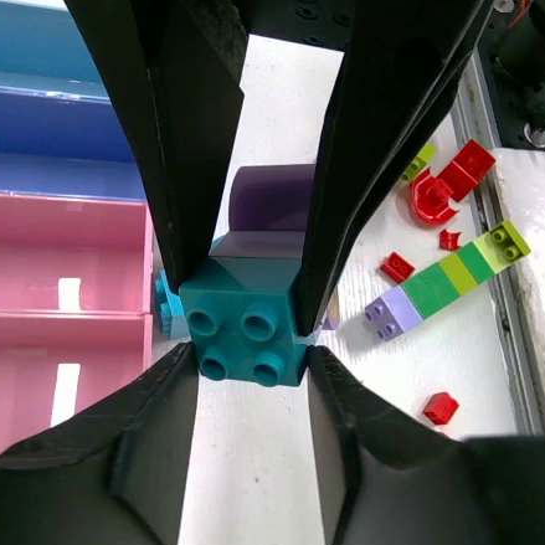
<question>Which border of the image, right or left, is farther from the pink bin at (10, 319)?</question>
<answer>right</answer>
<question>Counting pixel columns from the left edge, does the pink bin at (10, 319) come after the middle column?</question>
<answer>no</answer>
